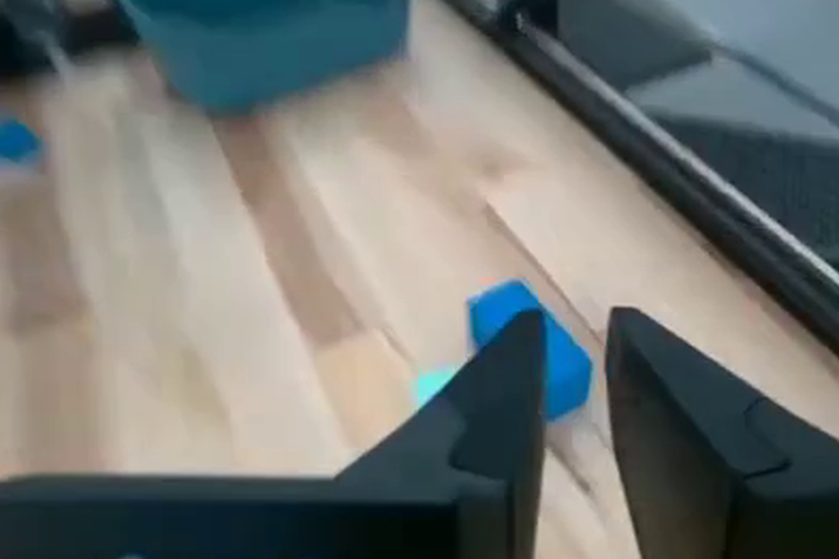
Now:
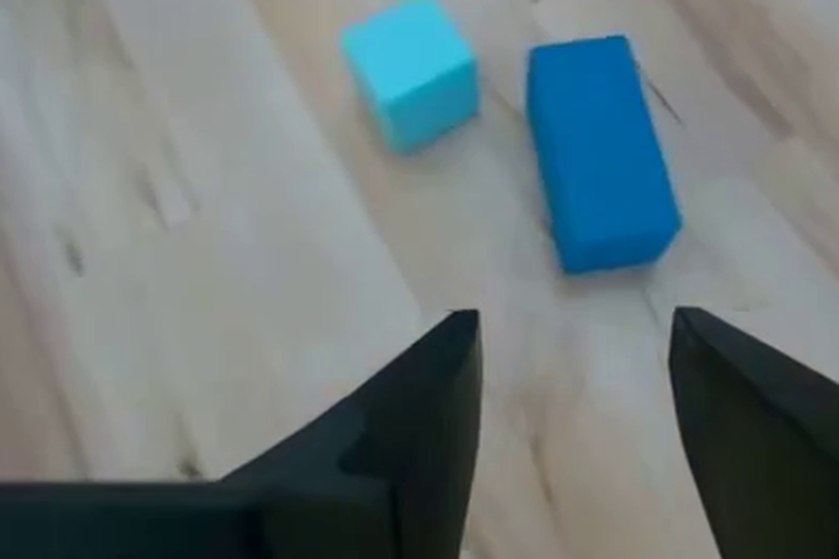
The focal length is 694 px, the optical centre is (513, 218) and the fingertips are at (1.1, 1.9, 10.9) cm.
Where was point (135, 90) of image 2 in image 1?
[223, 425]
